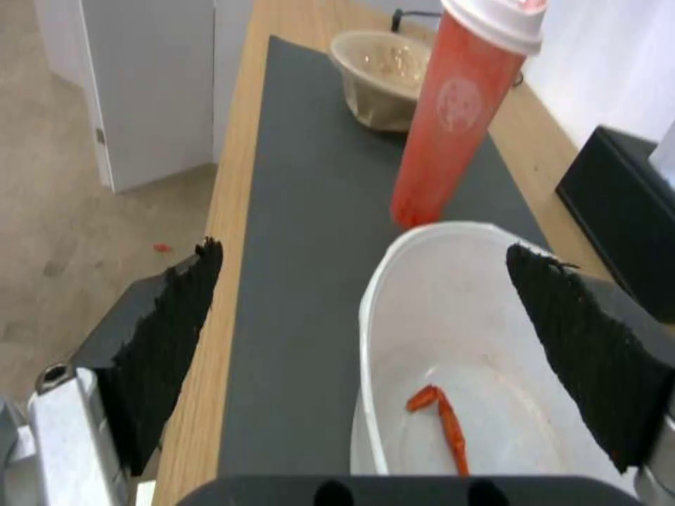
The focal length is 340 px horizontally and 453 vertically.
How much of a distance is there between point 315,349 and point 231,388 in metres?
0.074

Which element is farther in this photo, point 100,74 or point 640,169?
point 100,74

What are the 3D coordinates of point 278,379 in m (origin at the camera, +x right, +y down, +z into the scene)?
(-0.048, 0.076, 0.273)

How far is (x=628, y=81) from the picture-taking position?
0.628 metres

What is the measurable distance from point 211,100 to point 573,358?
1.512 metres

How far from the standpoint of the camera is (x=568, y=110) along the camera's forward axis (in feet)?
2.445

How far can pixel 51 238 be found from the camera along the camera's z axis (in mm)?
1126

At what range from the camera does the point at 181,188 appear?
1.402 meters

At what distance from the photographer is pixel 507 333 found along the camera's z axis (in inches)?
12.14

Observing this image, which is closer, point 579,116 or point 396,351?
point 396,351

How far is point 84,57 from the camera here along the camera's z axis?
1.056 m

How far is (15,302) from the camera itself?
0.989 metres

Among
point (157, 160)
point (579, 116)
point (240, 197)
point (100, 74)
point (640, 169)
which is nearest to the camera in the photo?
point (240, 197)

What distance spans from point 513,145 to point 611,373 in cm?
63.4

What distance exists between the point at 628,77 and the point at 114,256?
1.428m

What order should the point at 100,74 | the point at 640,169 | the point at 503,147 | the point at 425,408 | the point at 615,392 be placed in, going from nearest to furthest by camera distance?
1. the point at 615,392
2. the point at 425,408
3. the point at 640,169
4. the point at 503,147
5. the point at 100,74

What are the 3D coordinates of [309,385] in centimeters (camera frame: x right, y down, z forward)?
(-2.4, 8.1, 27.8)

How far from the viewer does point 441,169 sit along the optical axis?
0.348 m

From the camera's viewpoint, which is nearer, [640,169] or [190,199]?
[640,169]

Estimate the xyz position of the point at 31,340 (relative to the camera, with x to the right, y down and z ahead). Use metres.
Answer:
(-0.860, 0.184, 0.945)

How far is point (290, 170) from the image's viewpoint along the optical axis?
0.411m

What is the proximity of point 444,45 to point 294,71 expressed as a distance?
1.023 feet

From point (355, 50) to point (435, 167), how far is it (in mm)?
243
